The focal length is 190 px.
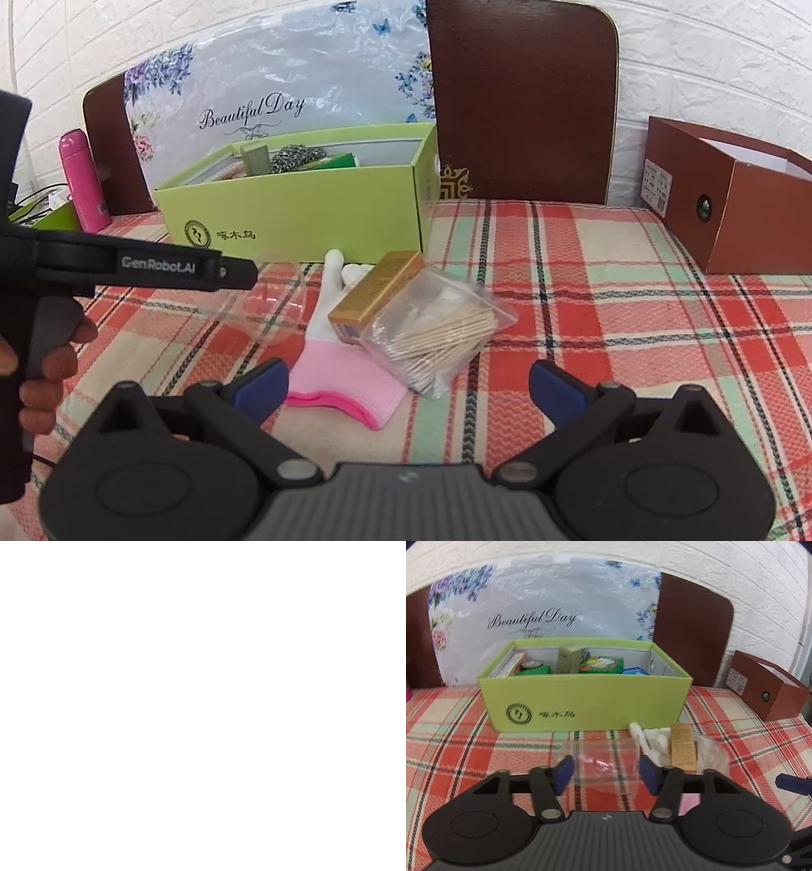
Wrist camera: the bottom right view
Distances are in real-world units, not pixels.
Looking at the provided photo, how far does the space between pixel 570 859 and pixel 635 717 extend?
226 mm

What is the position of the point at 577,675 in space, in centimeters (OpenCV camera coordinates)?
(-3.2, -4.1, 20.5)

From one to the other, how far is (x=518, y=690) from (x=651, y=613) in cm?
28.0

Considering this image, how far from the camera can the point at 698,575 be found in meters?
0.295

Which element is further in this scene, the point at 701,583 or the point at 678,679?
the point at 701,583

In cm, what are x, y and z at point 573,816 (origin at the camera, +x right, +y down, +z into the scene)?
(-1.2, 3.7, 5.9)

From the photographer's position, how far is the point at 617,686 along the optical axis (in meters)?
0.222

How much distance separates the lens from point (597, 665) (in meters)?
0.276

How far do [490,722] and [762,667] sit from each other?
561mm

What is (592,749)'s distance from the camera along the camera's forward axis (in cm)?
23.8

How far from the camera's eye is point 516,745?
0.741 ft

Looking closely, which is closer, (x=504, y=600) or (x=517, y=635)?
(x=504, y=600)

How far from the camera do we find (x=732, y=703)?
374mm

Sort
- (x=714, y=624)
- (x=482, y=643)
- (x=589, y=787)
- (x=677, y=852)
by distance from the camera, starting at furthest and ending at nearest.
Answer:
1. (x=714, y=624)
2. (x=482, y=643)
3. (x=589, y=787)
4. (x=677, y=852)

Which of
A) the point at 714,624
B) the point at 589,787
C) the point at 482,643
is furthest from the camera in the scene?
the point at 714,624

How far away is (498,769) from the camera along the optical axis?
193mm

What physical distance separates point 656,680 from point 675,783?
16.4 centimetres

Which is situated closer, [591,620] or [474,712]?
[474,712]

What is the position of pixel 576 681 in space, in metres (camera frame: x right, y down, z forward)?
(-0.033, -0.036, 0.209)

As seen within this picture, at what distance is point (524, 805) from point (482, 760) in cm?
8.9

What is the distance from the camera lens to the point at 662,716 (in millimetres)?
265

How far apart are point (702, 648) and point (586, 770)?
1.207 feet

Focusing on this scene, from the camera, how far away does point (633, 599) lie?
30.3cm
